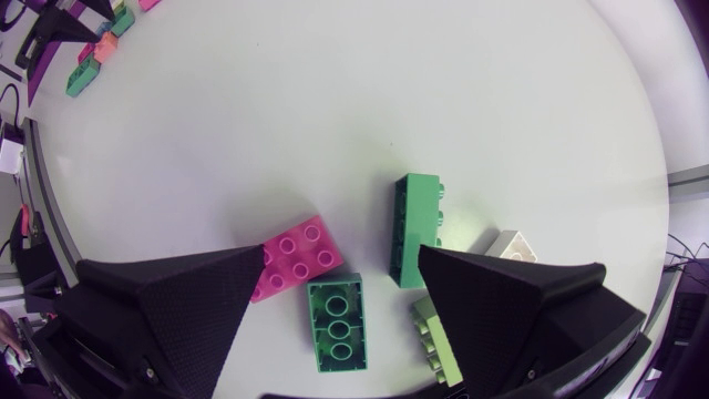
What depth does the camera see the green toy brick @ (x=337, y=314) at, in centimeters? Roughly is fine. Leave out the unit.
13
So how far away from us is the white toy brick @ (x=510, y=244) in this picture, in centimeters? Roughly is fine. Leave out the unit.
14
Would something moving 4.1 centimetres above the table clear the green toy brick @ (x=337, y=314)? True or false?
true
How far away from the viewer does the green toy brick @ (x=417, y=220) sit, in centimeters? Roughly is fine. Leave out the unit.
13
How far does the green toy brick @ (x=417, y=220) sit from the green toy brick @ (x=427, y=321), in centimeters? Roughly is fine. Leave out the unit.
6
